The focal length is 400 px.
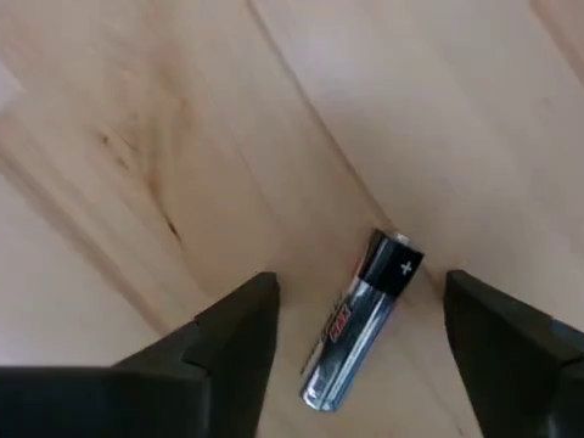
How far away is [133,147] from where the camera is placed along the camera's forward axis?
0.10 m

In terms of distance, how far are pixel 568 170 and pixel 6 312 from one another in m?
0.15

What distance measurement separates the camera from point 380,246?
9.7cm

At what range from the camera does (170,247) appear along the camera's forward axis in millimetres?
105

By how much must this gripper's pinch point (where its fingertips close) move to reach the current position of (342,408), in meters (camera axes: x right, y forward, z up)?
(-0.004, 0.001, -0.034)

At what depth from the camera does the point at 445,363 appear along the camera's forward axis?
105mm

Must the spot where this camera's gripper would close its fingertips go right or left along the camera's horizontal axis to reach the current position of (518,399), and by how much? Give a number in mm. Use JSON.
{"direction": "right", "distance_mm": 22}

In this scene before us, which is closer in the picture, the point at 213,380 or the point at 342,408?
the point at 213,380

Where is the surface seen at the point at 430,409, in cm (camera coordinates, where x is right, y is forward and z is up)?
(3.9, 10.7, -5.4)

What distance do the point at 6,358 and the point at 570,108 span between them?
162 mm

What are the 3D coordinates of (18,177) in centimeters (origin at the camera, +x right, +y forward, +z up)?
(-6.9, 10.4, 1.1)

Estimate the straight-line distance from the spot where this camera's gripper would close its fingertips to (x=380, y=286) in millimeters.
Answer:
13

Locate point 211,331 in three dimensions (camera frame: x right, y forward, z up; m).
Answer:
(-0.014, 0.071, -0.020)

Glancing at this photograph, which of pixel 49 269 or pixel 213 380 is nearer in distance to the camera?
pixel 213 380

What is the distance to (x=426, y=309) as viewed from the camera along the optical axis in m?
0.10

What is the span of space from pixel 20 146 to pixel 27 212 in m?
0.02

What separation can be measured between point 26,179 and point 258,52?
6.7 centimetres

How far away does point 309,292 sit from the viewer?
10.4 centimetres

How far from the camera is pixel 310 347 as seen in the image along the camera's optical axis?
10.7 centimetres

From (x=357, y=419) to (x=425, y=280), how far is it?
0.04 meters

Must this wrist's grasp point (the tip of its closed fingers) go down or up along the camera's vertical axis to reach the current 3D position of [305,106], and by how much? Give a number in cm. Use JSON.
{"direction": "up", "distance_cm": 4.7}

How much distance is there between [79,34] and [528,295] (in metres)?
0.13

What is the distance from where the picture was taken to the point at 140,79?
9.9 cm

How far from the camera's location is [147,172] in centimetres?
10.2
